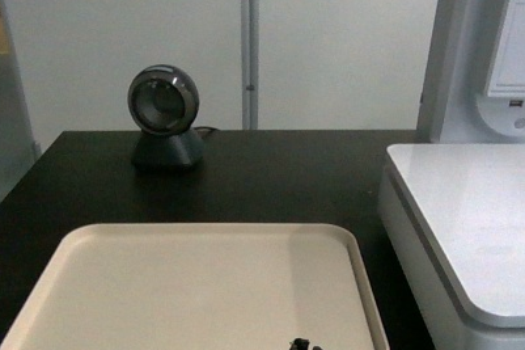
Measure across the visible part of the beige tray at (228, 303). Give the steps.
Real size ≈ 30.2 cm
Opposite edges: (25, 303), (375, 303)
Size in the image = 375 − 25 = 350 px
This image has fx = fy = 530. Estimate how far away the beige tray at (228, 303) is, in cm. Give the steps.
Distance = focal length × real size / size in the image = 530 × 30.2 / 350 = 45.7 cm
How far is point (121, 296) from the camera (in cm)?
47.9
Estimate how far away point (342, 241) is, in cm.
54.5
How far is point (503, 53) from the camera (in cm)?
54.2
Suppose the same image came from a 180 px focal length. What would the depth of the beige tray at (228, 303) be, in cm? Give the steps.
Distance = focal length × real size / size in the image = 180 × 30.2 / 350 = 15.5 cm
